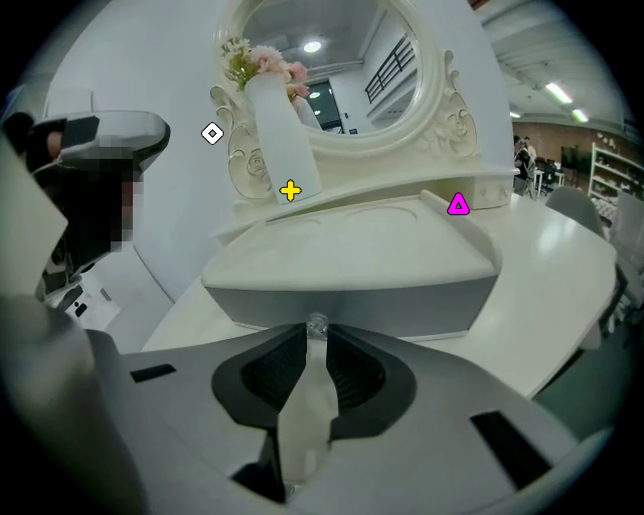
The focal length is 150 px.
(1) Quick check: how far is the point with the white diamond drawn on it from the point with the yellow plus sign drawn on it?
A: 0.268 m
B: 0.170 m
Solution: A
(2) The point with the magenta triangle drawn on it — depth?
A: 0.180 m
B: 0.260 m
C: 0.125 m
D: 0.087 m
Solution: B
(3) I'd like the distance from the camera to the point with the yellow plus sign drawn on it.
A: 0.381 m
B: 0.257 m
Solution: B
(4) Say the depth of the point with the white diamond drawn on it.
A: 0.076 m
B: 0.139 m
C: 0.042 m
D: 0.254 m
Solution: D
